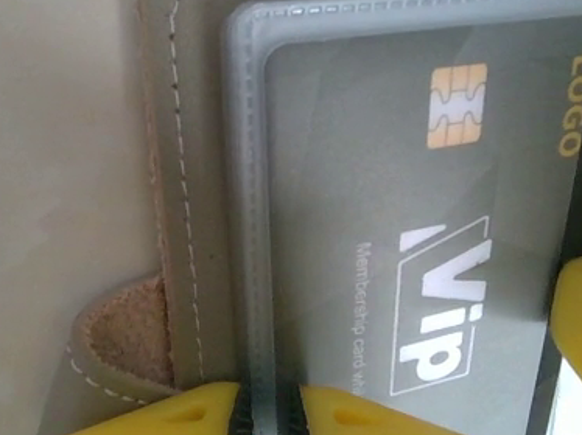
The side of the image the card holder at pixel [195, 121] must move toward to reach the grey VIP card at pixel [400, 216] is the right.
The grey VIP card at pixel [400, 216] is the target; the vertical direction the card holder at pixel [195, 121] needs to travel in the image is down.
